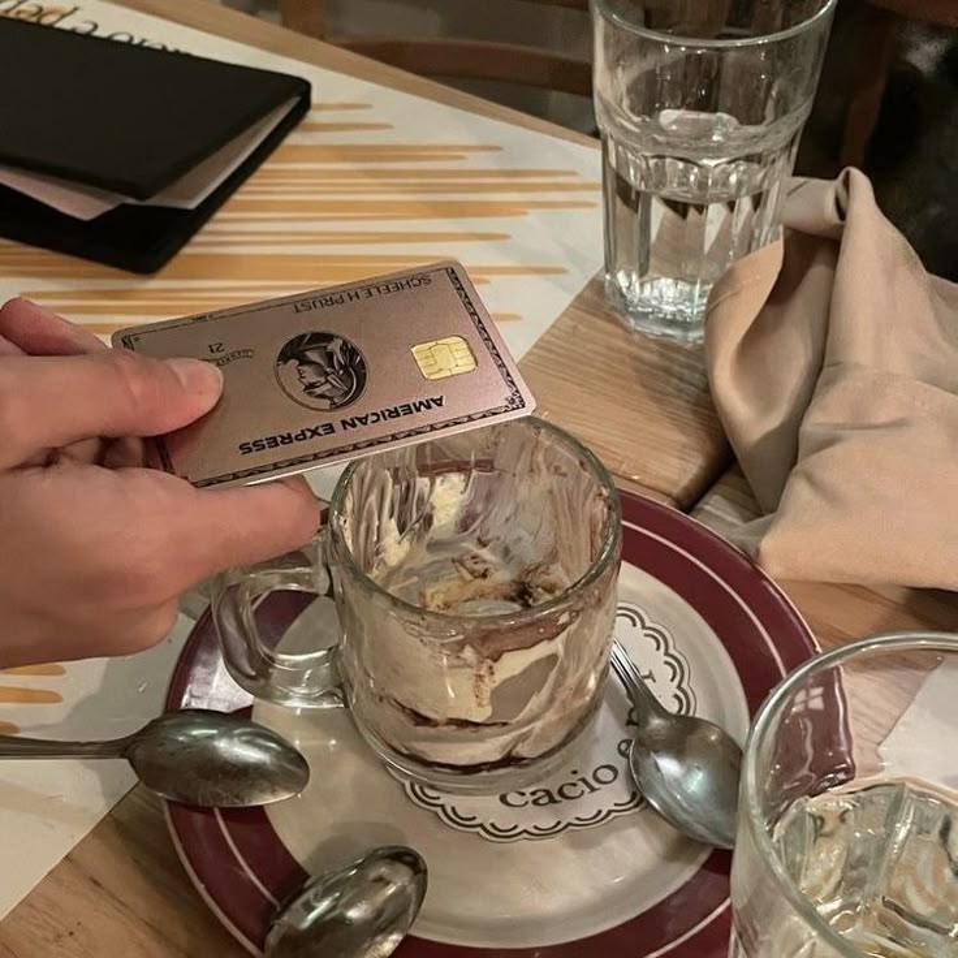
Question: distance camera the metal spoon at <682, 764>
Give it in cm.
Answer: 50.5 cm.

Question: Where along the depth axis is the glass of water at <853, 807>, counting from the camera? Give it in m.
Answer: 0.469 m.

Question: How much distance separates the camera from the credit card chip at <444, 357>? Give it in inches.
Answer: 19.9 in.

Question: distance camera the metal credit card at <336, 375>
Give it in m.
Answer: 0.501 m.

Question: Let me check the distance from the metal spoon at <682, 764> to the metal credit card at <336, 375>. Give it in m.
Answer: 0.123 m.

